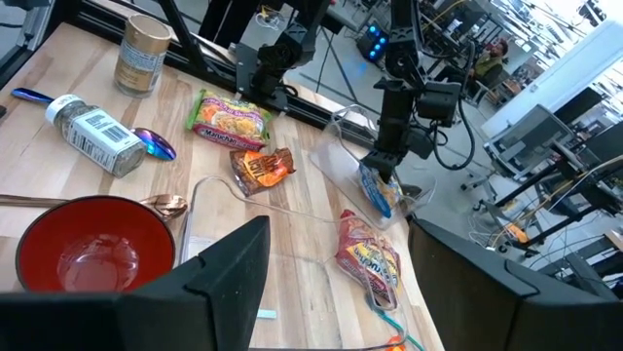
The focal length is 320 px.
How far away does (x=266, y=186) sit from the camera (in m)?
0.54

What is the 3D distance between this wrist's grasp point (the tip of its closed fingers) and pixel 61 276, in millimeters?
281

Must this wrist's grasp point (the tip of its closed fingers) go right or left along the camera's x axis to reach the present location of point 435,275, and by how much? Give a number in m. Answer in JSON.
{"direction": "right", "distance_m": 0.024}

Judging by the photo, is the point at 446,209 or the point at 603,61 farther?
the point at 603,61

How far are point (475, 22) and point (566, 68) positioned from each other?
54.06 inches

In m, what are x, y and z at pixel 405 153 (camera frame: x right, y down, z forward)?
(0.188, -0.047, 0.633)

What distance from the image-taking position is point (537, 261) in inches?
120.59

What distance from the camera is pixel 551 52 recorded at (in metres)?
4.59

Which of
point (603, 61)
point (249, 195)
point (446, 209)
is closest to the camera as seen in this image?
point (249, 195)

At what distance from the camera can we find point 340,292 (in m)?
0.48

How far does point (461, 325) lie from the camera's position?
0.248ft

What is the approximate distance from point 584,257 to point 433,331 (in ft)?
9.40

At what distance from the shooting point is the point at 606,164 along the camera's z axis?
2637mm

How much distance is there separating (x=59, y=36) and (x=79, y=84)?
111 millimetres

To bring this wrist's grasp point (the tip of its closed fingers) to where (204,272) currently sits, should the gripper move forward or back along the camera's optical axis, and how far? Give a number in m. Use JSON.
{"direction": "back", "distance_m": 0.044}

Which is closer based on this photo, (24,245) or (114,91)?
(24,245)

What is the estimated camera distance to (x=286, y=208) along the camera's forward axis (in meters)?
0.54

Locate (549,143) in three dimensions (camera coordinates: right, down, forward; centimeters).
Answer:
(248.2, -34.6, 326.8)

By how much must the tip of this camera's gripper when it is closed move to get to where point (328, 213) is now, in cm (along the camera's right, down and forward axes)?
(2.1, 4.9, 48.2)

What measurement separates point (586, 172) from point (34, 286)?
141.83 inches

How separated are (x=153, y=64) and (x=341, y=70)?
379.8cm

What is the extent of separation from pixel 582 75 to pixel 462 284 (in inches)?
223.74

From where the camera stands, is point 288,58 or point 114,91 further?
point 288,58

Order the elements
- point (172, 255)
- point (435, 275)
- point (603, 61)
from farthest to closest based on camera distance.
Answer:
point (603, 61)
point (172, 255)
point (435, 275)

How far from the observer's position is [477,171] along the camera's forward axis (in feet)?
14.16

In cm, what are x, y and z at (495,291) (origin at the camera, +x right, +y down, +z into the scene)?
(3.7, 2.3, 6.3)

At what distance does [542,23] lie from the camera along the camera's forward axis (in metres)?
4.53
